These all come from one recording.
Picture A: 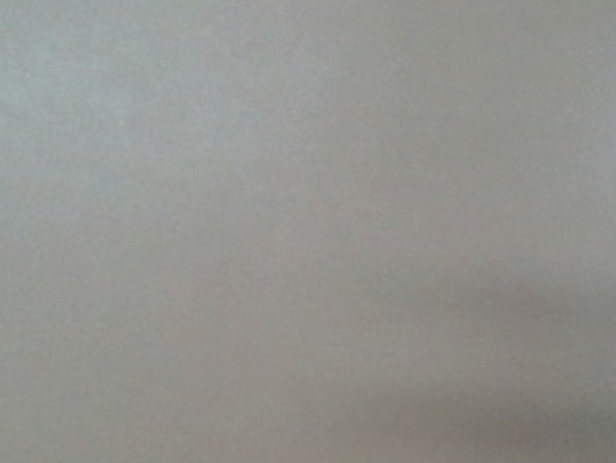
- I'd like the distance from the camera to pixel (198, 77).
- 61.3 cm
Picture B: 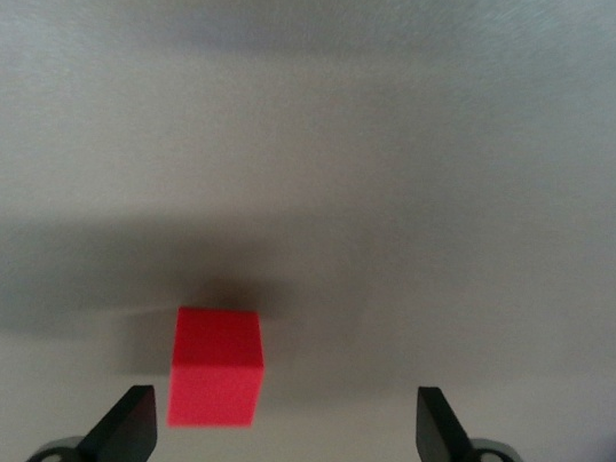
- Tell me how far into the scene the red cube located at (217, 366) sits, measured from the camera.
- 16.3 cm
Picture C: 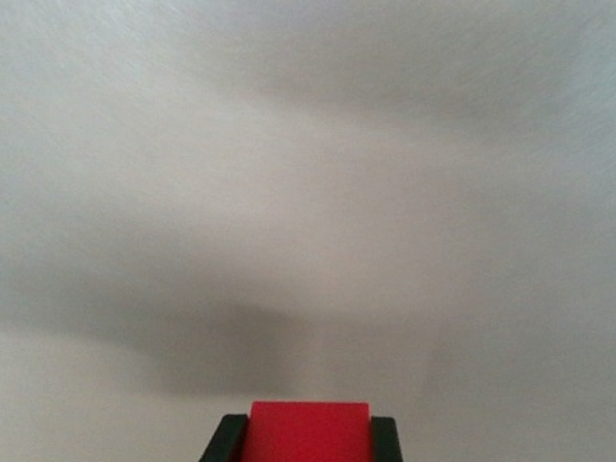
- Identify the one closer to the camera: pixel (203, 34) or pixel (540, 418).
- pixel (203, 34)
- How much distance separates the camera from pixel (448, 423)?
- 20.7 cm
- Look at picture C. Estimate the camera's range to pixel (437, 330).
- 19.1 cm
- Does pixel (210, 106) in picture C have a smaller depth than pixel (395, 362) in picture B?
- yes
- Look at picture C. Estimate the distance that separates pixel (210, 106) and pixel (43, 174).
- 5.9 cm
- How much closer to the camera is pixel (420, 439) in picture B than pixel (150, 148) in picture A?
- 47.6 cm
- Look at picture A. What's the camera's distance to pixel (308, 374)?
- 61.9 cm
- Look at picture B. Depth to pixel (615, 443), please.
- 30.0 cm
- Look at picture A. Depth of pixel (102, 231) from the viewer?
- 62.1 cm
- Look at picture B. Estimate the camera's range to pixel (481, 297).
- 21.3 cm
